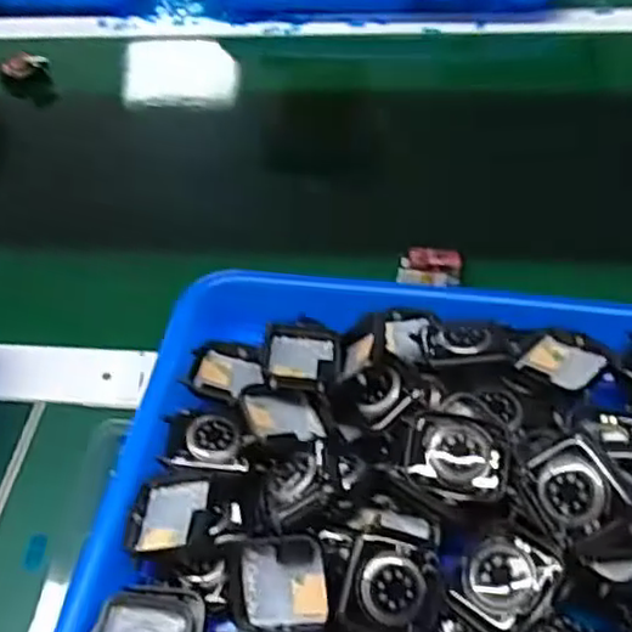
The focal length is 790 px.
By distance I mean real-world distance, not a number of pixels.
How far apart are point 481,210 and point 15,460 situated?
2.804 ft

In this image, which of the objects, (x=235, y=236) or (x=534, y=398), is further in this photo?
(x=235, y=236)

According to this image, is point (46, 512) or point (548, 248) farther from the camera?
point (548, 248)

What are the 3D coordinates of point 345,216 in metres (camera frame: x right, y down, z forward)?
(0.043, -0.144, 1.145)

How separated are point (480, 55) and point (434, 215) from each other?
0.747 feet

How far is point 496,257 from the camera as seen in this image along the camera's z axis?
1.125 metres

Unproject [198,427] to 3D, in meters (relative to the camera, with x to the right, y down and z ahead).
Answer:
(-0.053, 0.050, 0.356)

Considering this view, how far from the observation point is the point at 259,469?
1.141 ft

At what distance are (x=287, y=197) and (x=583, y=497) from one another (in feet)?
2.891

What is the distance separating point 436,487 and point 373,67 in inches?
35.74

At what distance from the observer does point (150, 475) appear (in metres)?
0.341

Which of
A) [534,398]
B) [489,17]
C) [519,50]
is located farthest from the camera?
[519,50]

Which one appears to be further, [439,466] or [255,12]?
[255,12]

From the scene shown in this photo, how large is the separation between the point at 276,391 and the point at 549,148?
84.4 cm

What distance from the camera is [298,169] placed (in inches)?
45.56

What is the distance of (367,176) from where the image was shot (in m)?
1.159

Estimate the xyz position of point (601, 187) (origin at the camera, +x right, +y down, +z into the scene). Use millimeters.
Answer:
(383, -173, 1083)

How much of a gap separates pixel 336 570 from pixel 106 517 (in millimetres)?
98

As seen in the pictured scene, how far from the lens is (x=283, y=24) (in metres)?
0.733

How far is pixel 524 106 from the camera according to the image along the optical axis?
3.608ft

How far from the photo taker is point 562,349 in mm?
393

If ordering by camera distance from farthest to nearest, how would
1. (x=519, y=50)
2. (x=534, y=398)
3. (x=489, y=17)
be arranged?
(x=519, y=50), (x=489, y=17), (x=534, y=398)

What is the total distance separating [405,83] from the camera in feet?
3.696
